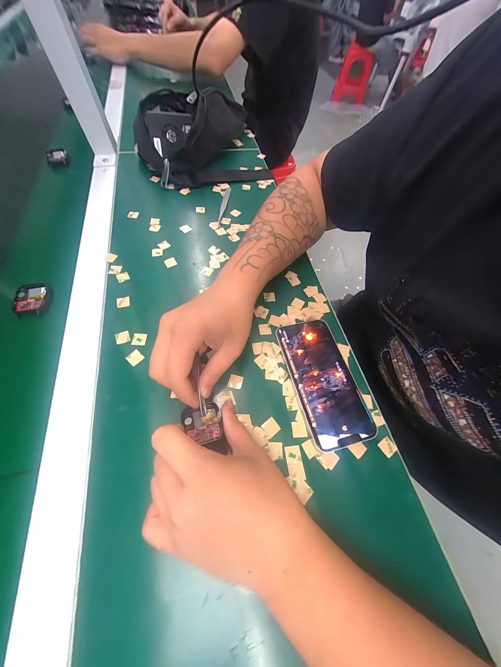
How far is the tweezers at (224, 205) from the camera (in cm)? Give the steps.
Edge pixels: (229, 186), (218, 225)
True span across the view: about 7.3 cm
Span in the image = sqrt((229 - 218)^2 + (225 - 186)^2) = 41 px
Focal length: about 220 px
Depth = focal length * true span / span in the image = 220 * 7.3 / 41 = 39.2 cm
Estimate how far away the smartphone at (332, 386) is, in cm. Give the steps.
Edge pixels: (304, 321), (349, 445)
True span across the view: about 15.2 cm
Span in the image = sqrt((349 - 304)^2 + (445 - 321)^2) = 132 px
Depth = focal length * true span / span in the image = 220 * 15.2 / 132 = 25.3 cm
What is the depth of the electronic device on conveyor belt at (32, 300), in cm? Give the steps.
Edge pixels: (13, 300), (52, 300)
True span across the view: about 4.9 cm
Span in the image = 52 - 13 = 39 px
Depth = focal length * true span / span in the image = 220 * 4.9 / 39 = 27.6 cm
